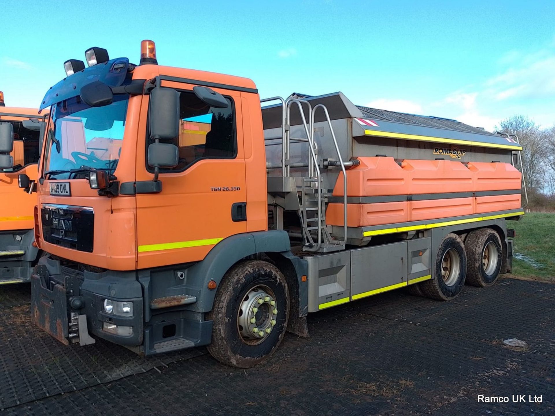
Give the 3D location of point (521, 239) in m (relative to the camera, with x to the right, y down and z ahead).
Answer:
(6.92, 0.89, 12.88)

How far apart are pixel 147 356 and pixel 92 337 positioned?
50 cm

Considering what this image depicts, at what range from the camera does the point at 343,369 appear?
431 centimetres

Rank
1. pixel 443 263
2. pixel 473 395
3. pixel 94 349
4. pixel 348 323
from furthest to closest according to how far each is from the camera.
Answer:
1. pixel 443 263
2. pixel 348 323
3. pixel 94 349
4. pixel 473 395

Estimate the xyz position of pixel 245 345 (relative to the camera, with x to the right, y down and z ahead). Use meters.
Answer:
(-0.30, 1.29, 4.28)

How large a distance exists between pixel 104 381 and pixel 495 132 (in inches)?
306

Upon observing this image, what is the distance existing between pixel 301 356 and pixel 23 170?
496 centimetres

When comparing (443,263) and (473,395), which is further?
(443,263)

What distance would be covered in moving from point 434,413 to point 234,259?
2.05 meters

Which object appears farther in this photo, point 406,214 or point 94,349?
point 406,214

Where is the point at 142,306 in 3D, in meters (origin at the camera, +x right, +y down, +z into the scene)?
(-1.08, 0.79, 3.65)

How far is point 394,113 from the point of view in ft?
23.0

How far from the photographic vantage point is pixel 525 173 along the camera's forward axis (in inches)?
1502

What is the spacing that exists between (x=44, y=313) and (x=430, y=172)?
16.2ft

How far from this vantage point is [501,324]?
18.6 feet

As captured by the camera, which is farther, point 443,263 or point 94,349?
point 443,263

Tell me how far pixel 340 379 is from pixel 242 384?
0.87 meters

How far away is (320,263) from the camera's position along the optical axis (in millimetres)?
4973

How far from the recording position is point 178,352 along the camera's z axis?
15.5 ft

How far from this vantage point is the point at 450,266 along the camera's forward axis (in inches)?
285

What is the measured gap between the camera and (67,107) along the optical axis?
4316mm

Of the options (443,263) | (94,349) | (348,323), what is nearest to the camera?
(94,349)

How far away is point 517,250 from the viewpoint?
1123cm
